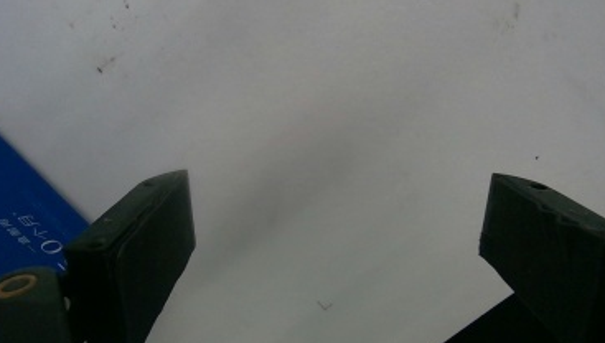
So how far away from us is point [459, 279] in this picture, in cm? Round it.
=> 19 cm
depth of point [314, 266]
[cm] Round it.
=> 19 cm
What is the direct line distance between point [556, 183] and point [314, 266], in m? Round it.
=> 0.13 m
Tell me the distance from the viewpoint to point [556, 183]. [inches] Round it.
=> 7 in
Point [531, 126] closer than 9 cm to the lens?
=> No
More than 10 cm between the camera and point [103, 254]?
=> No
